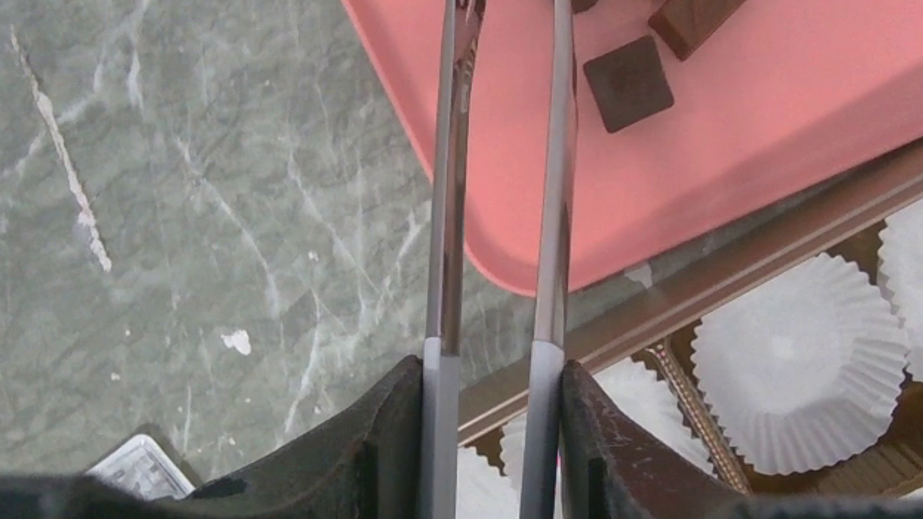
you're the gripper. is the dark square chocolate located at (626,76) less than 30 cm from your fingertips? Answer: yep
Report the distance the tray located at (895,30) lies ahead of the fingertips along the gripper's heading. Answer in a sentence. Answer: The forward offset of the tray located at (895,30) from the gripper's fingertips along the approach axis is 14.6 cm.
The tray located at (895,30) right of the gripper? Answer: yep
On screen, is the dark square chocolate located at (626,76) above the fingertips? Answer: Yep.
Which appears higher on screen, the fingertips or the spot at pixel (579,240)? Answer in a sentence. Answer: In the shot, the spot at pixel (579,240) appears higher than the fingertips.
